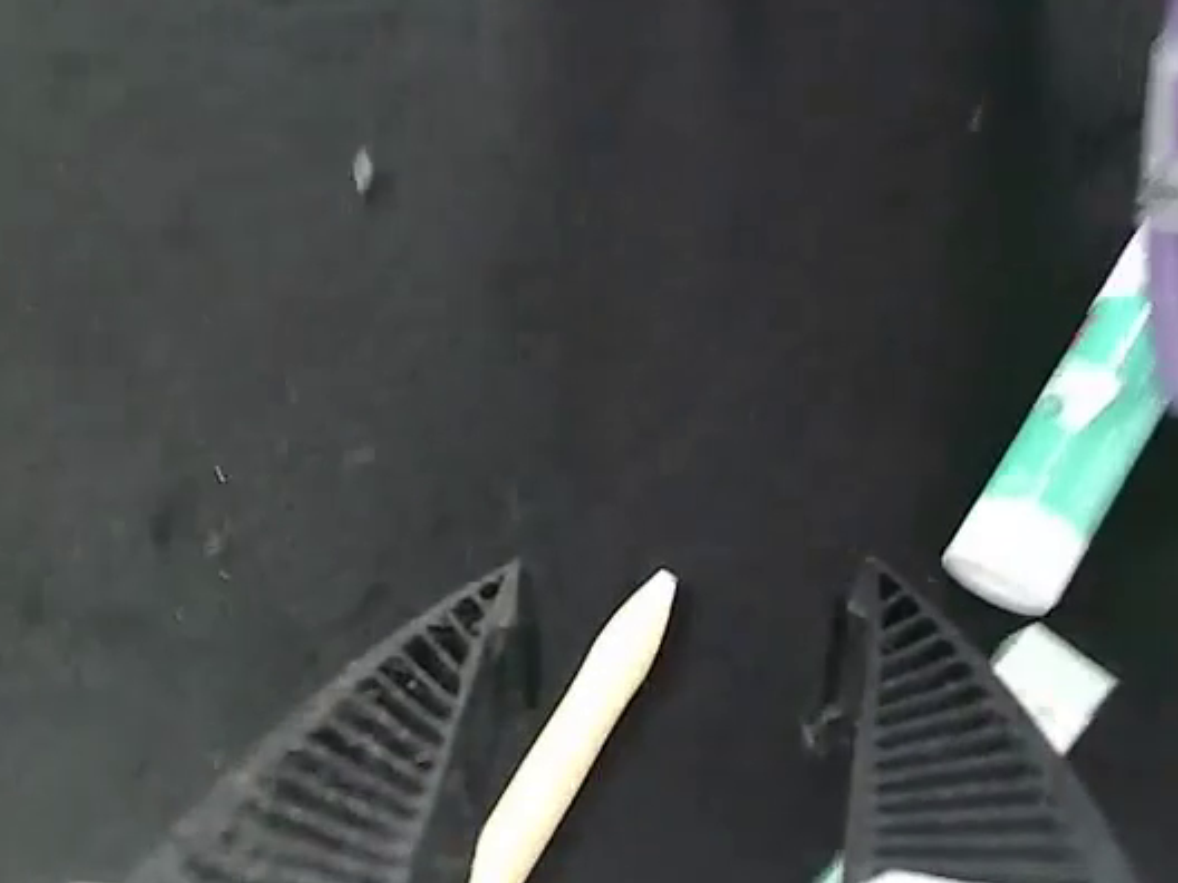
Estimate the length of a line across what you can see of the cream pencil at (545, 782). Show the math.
Real size ≈ 1.2 cm
Edge pixels: (517, 766), (573, 799)
Size in pixels = √((573 − 517)² + (799 − 766)²) = 65 px
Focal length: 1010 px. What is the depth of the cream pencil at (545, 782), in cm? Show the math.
Distance from the camera = focal length × real size ÷ size in pixels = 1010 × 1.2 ÷ 65 = 18.6 cm
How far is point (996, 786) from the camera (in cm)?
9.1
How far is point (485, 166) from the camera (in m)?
0.234
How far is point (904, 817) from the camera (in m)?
0.090
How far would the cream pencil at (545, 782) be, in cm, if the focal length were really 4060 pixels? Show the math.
Distance from the camera = focal length × real size ÷ size in pixels = 4060 × 1.2 ÷ 65 = 75.0 cm
